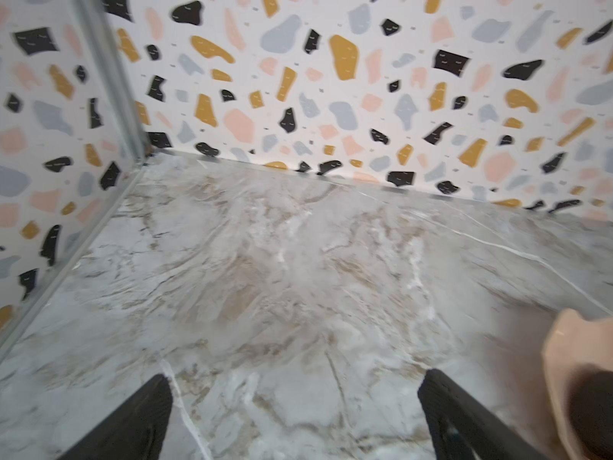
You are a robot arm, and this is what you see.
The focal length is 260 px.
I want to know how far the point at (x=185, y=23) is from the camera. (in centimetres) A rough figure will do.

I'd estimate 38 centimetres.

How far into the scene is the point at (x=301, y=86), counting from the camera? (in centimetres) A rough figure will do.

The depth is 43 centimetres.

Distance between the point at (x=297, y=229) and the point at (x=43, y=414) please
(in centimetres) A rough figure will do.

It's about 33 centimetres.

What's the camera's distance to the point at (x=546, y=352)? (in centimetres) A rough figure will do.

Maybe 28 centimetres.

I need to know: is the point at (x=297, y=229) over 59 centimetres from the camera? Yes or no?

No

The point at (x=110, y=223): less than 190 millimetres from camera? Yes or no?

No

